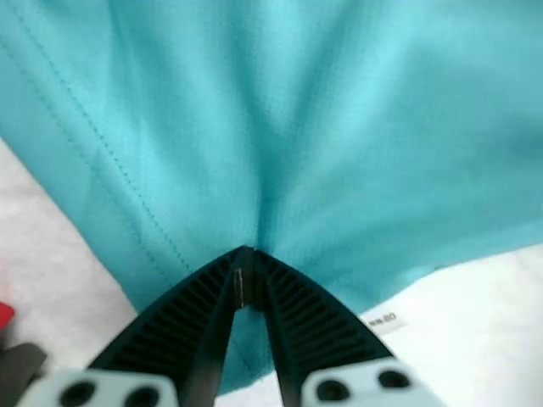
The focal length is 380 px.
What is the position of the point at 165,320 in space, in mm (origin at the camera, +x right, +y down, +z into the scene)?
(-26, 29, 94)

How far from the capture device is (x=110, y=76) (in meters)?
0.118

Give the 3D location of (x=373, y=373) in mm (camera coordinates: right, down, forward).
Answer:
(20, 34, 76)

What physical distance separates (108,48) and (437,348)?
15.6cm

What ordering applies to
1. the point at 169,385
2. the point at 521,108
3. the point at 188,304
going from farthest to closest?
the point at 521,108
the point at 188,304
the point at 169,385

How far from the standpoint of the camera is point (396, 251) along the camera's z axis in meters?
0.138

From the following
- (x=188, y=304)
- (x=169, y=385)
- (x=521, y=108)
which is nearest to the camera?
(x=169, y=385)

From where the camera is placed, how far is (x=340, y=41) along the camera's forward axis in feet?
0.390

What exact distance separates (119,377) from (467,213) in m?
0.123

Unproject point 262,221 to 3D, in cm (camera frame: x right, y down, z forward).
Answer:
(-0.3, 0.7, 13.2)

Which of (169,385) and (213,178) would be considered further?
(213,178)

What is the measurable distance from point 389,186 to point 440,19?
0.183ft

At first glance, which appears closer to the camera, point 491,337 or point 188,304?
point 188,304

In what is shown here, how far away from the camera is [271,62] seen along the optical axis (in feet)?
0.389

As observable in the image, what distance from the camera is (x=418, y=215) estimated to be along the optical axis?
0.138 metres

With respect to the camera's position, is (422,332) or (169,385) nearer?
(169,385)

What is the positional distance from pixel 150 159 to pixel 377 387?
92 millimetres

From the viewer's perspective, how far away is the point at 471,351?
0.148 metres

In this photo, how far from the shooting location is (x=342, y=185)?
0.435ft

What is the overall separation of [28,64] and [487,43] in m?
0.144

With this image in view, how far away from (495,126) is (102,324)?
15.4 cm

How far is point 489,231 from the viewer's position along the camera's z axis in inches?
5.43

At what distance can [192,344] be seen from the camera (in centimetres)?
8.7
